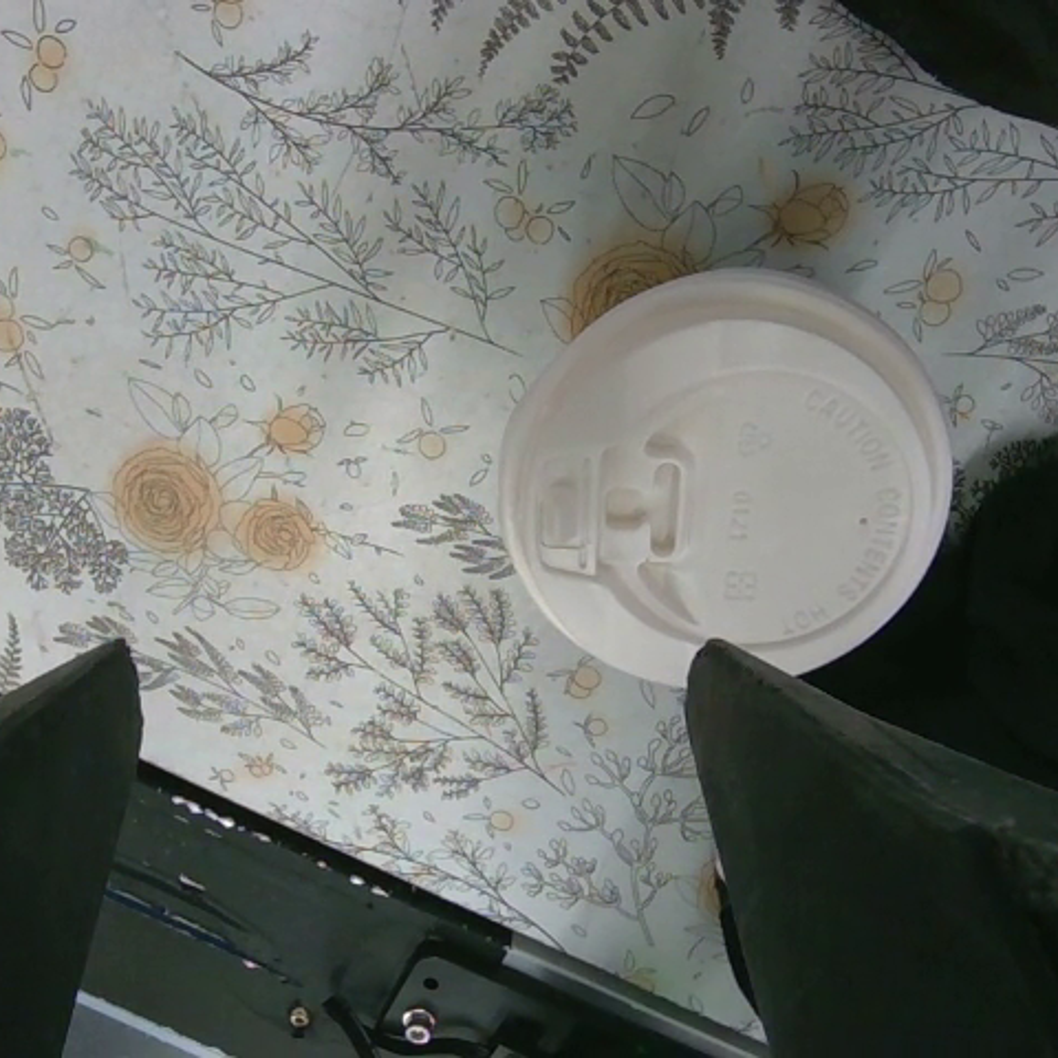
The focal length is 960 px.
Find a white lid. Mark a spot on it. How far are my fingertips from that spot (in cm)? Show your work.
Where the fingertips would meet: at (411, 657), depth ≈ 14.9 cm
White lid: at (728, 457), depth ≈ 18.6 cm
Ahead = object depth - fingertip depth = 18.6 - 14.9 = 3.7 cm
Right of the fingertips ≈ 6.2 cm
Down from the fingertips ≈ -3.4 cm
Distance = sqrt(ahead^2 + right^2 + down^2) = sqrt(3.7^2 + 6.2^2 + (-3.4)^2) = 8.0 cm
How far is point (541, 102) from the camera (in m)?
0.278
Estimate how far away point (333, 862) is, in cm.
38.4
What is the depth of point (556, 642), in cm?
33.6
